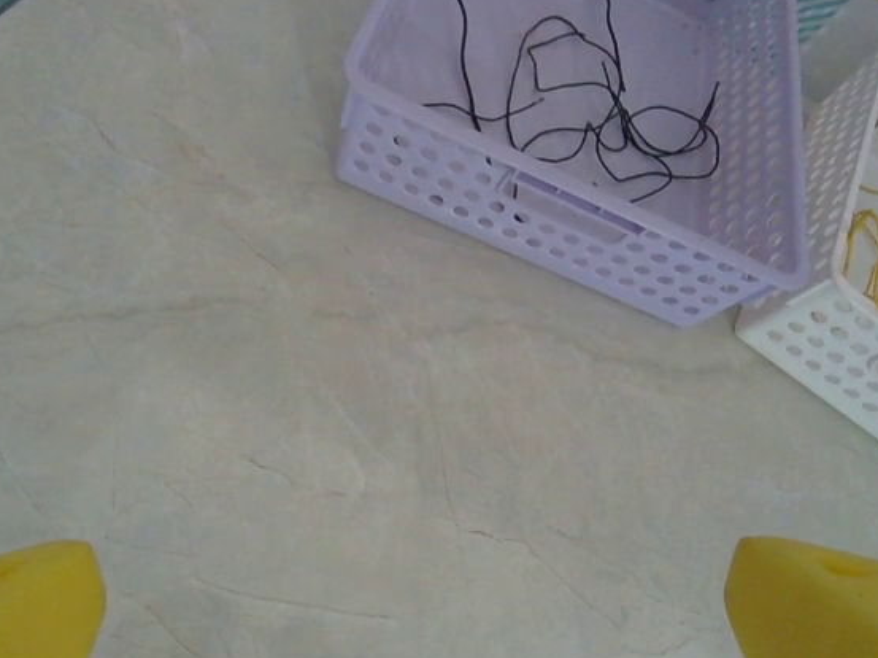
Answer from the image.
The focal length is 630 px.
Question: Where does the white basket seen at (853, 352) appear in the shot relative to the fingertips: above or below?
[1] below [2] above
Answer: 2

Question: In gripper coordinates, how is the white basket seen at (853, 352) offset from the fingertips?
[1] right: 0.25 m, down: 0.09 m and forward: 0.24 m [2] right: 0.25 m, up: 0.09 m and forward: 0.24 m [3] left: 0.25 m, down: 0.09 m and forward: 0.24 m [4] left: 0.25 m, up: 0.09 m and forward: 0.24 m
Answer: 1

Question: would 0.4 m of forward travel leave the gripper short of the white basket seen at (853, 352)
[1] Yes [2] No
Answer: 2

